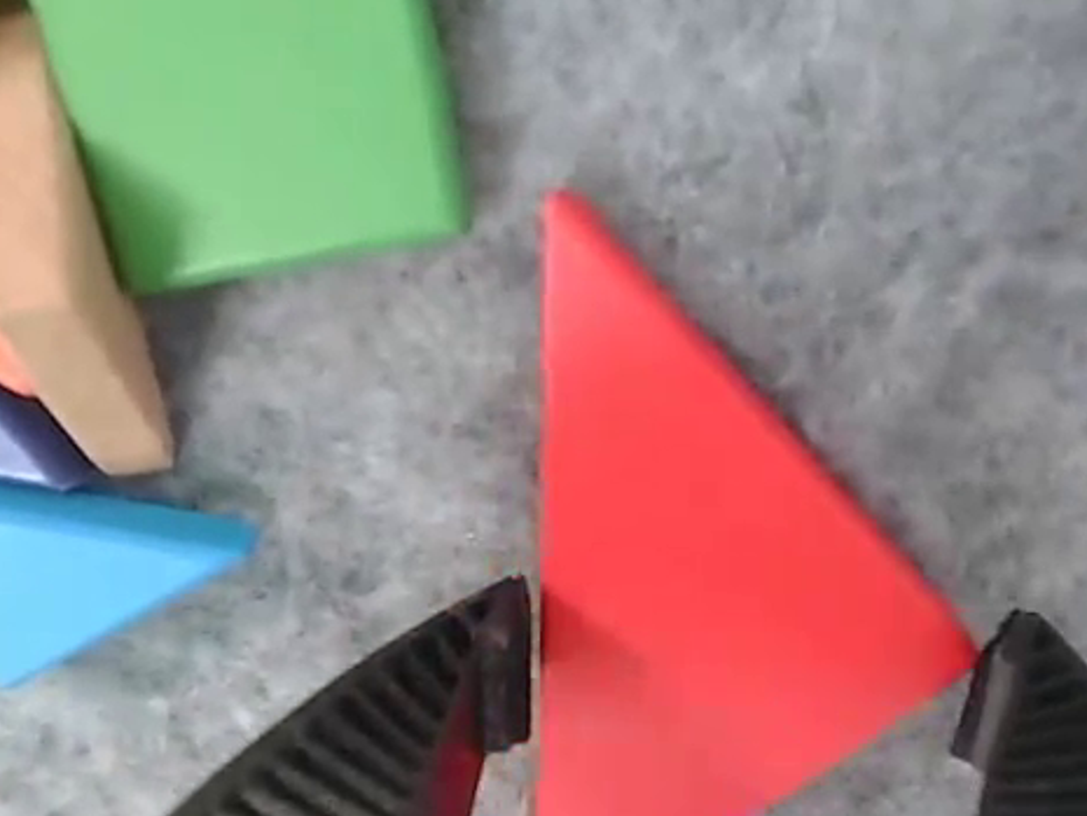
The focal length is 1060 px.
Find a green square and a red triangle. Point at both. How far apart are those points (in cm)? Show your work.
Green square: at (241, 36), depth ~ 9.9 cm
Red triangle: at (742, 632), depth ~ 11.8 cm
Difference across the image ~ 7.7 cm
Depth difference = 11.8 - 9.9 = 1.9 cm
Total distance = sqrt(difference across the image**2 + depth difference**2) = sqrt(7.7**2 + 1.9**2) = 7.9 cm
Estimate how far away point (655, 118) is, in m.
0.108
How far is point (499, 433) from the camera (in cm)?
12.1
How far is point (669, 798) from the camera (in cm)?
12.7
